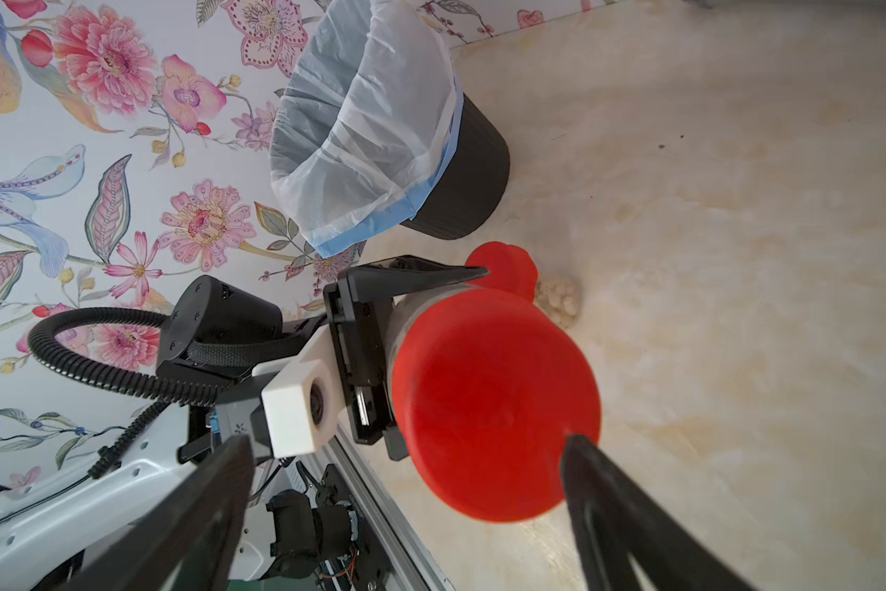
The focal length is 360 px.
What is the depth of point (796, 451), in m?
0.257
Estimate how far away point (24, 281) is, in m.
0.522
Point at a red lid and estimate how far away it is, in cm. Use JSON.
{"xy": [494, 381], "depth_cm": 11.2}
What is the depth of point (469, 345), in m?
0.112
